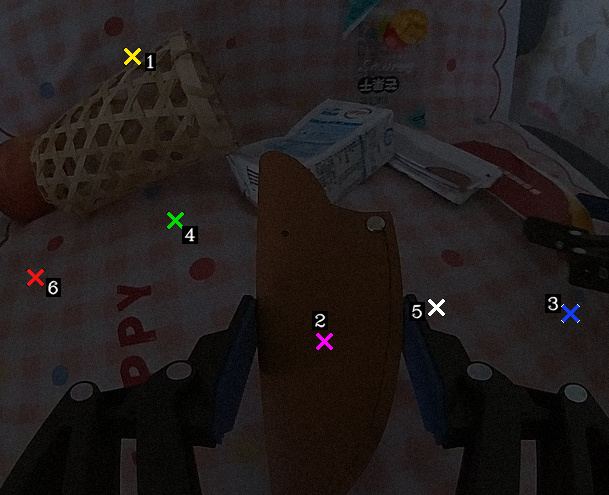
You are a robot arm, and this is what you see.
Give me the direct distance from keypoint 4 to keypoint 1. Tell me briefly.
The distance is about 12.7 centimeters.

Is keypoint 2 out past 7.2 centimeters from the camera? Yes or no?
Yes.

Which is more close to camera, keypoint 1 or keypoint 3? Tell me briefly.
The closer one is keypoint 3.

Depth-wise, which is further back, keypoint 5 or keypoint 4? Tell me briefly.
Keypoint 4 is more distant.

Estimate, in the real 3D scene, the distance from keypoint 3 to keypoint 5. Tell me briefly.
It comes to 10.4 centimeters.

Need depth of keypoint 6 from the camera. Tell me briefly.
About 17.6 centimeters from the camera.

